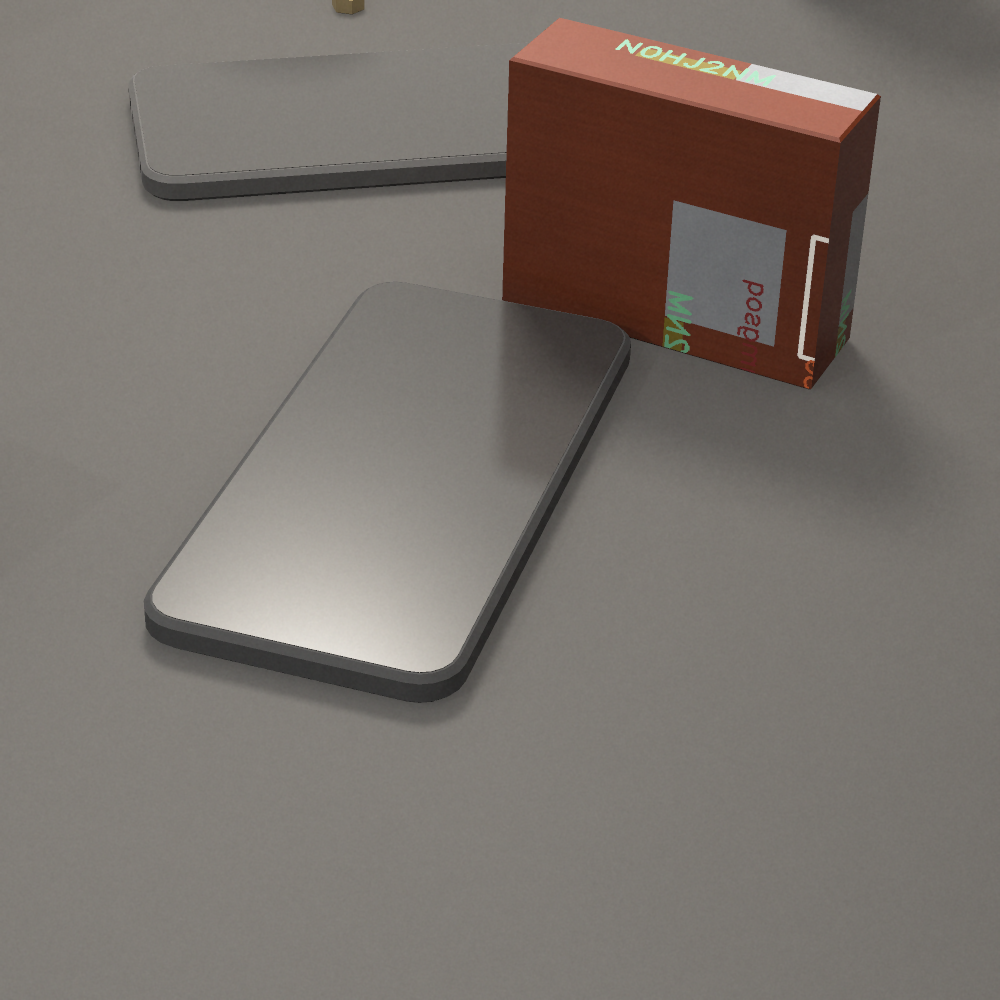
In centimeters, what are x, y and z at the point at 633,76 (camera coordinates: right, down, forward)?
(3.3, -10.6, 60.9)

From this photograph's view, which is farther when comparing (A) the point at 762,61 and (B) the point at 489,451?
(A) the point at 762,61

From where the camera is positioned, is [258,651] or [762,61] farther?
[762,61]

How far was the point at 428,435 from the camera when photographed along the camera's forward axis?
593 mm

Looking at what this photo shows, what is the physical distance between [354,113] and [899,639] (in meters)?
0.269

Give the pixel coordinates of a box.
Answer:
(687, 198)

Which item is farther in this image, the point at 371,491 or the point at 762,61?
the point at 762,61

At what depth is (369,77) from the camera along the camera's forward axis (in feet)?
2.455

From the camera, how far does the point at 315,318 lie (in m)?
0.650

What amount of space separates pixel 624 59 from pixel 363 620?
17.2 centimetres

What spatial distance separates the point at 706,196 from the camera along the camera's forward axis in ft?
2.004

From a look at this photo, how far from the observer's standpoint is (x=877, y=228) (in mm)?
697

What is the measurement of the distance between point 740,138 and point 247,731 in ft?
0.641

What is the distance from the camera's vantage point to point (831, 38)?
79.8 centimetres

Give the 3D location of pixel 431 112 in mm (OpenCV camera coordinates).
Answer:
(-21, -116, 730)

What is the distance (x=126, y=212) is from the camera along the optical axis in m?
0.694

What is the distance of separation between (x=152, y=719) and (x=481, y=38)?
0.343 meters

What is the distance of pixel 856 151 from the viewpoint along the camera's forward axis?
0.600 meters
